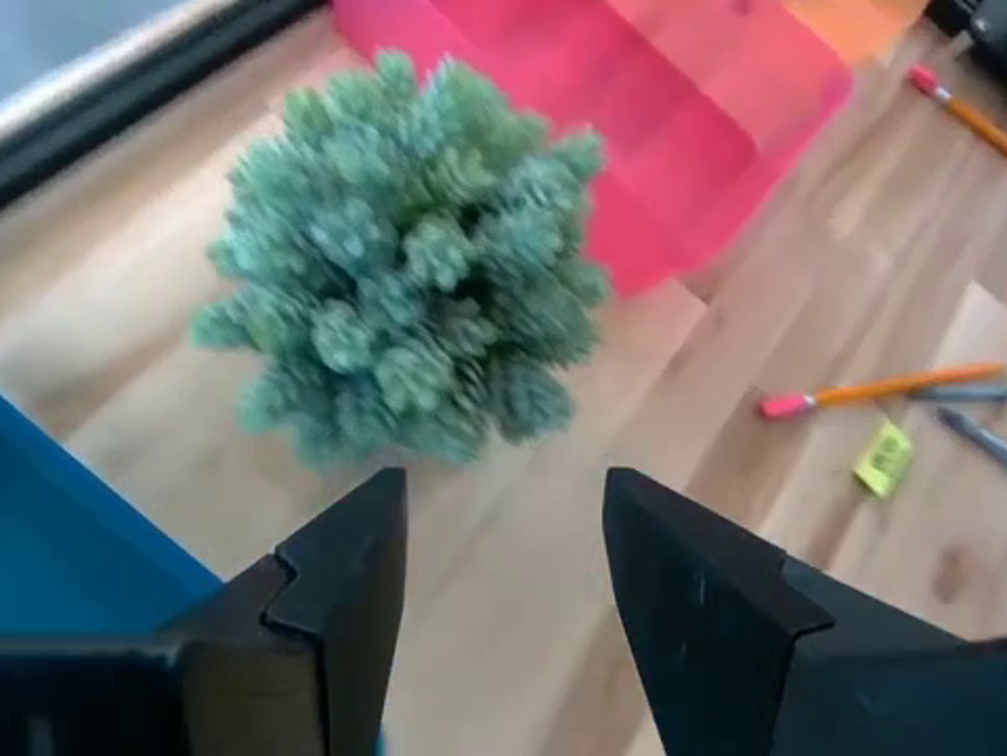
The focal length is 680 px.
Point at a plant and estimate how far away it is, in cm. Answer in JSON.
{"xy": [420, 290], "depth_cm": 19.8}
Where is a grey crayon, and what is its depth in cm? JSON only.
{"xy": [966, 427], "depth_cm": 40.4}
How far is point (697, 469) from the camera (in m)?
0.350
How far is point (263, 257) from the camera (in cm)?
20.0
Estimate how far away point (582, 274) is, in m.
0.223
